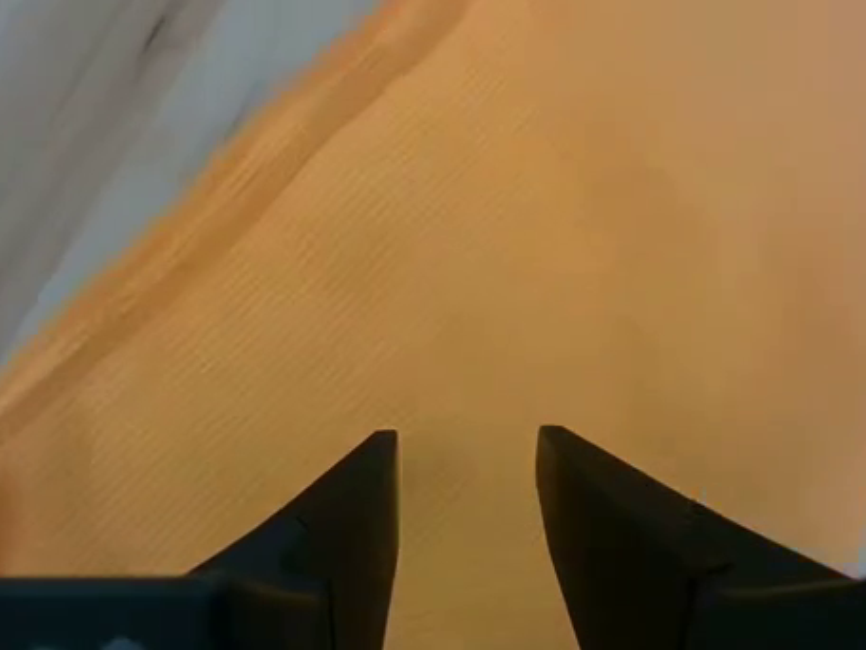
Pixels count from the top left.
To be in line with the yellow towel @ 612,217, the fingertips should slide 0.036 meters to the right.
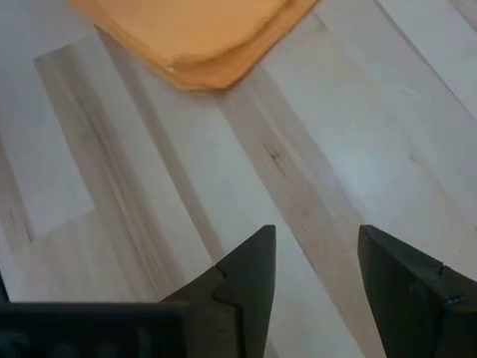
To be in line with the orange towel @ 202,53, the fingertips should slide 0.064 meters to the left.
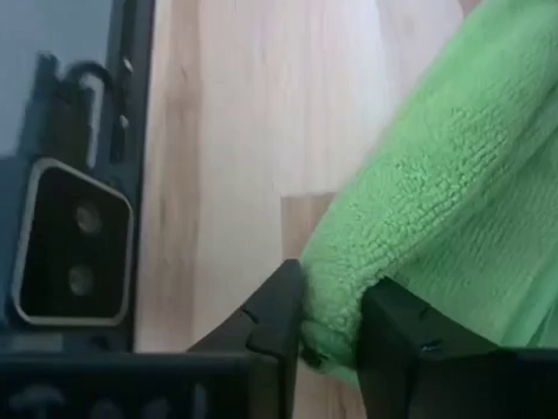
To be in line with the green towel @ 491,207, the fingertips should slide 0.054 meters to the right.
